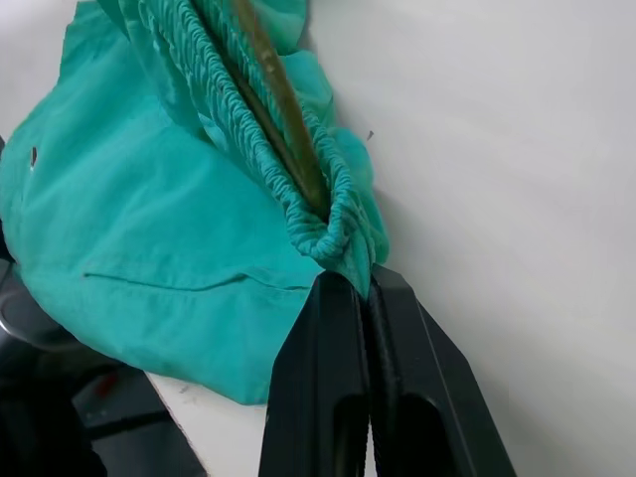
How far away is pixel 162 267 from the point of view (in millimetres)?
163

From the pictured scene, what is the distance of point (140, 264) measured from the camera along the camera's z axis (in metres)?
0.166

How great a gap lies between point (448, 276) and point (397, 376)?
0.366 feet

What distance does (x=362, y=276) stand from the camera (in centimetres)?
7.9

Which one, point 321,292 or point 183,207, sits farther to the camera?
point 183,207

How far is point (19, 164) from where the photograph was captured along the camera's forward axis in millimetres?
227

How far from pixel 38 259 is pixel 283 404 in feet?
0.613

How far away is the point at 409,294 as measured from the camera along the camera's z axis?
7.5 cm

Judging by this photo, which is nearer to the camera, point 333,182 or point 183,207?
point 333,182

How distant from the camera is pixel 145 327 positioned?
154 mm

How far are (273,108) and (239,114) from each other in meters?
0.011

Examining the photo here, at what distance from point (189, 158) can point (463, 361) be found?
15.4 cm

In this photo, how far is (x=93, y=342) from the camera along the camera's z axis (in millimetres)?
162

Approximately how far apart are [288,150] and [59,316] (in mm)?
148

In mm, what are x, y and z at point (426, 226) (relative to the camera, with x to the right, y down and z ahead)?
(51, -5, 174)

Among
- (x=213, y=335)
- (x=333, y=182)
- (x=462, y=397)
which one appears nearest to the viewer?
(x=462, y=397)

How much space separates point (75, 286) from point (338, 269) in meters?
0.149

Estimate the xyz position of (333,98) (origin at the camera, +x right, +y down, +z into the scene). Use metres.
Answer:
(0.011, -0.075, 0.210)

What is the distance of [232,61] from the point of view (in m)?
0.097

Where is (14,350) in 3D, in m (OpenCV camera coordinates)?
(-0.253, 0.095, 0.329)

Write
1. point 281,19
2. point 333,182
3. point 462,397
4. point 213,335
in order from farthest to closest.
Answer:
point 281,19
point 213,335
point 333,182
point 462,397

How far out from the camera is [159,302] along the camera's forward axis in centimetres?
15.7
